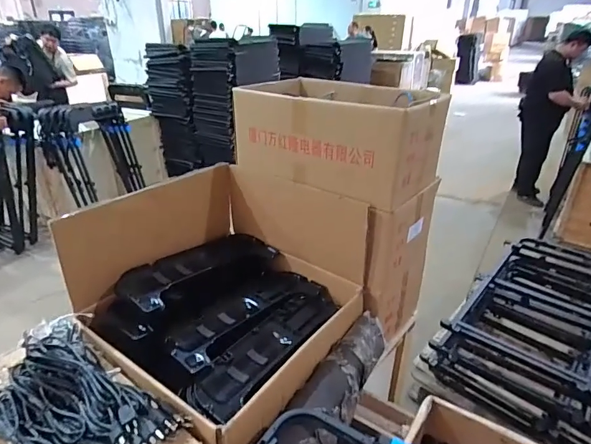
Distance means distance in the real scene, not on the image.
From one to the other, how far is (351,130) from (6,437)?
972 millimetres

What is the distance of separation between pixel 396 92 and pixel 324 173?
0.41 metres

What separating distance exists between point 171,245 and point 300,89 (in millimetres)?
699

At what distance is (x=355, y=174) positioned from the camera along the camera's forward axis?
1.05 m

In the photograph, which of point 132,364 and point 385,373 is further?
point 385,373

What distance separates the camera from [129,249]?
1117mm

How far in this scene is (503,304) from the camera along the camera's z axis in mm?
2101

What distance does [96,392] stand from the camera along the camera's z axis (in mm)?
767

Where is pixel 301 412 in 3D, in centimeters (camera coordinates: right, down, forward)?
(1.1, 37.6, 79.5)

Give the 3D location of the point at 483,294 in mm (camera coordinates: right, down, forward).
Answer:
(957, 365, 2048)

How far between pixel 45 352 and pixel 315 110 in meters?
0.84

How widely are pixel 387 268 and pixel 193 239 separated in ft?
2.01

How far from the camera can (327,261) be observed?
120.0cm

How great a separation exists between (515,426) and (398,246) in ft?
3.74

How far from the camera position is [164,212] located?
46.26 inches

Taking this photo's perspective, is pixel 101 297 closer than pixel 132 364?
No

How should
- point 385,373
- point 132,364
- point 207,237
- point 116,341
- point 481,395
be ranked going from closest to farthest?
point 132,364
point 116,341
point 207,237
point 385,373
point 481,395

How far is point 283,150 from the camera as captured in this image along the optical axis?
115.0cm

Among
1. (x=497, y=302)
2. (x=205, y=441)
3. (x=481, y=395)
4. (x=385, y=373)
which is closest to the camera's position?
(x=205, y=441)

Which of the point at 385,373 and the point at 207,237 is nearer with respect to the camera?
the point at 207,237

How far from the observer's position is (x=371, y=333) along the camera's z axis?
3.583ft

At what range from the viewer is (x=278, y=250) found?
1309 mm

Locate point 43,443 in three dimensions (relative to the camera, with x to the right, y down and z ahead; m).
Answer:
(-0.458, 0.401, 0.728)
